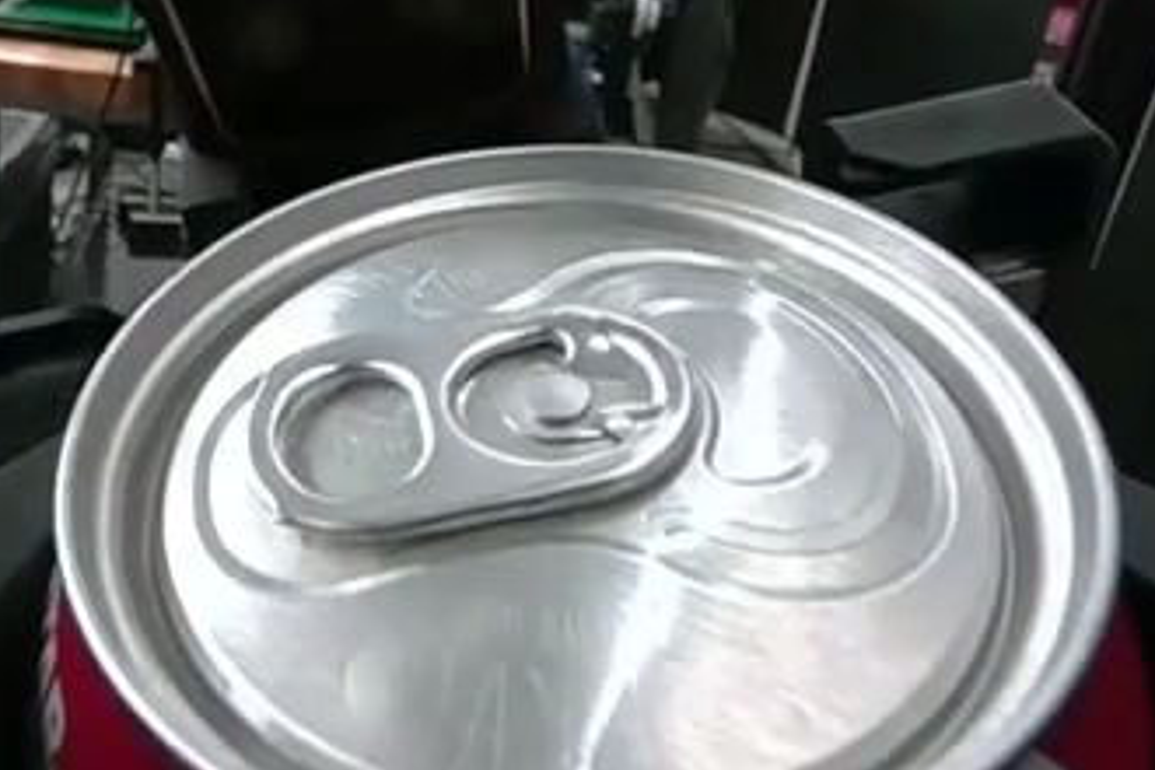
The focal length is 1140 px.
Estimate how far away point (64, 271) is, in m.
2.532
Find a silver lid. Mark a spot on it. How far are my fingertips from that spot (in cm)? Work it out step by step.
Where the fingertips would meet: at (525, 434), depth ≈ 11.0 cm
Silver lid: at (589, 491), depth ≈ 7.1 cm
Ahead = object depth - fingertip depth = 7.1 - 11.0 = -3.9 cm
Right of the fingertips ≈ 0.1 cm
Down from the fingertips ≈ -0.3 cm
Total distance = √(ahead² + right² + down²) = √((-3.9)² + 0.1² + (-0.3)²) = 3.9 cm
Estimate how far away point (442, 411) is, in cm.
7.7
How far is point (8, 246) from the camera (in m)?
1.979
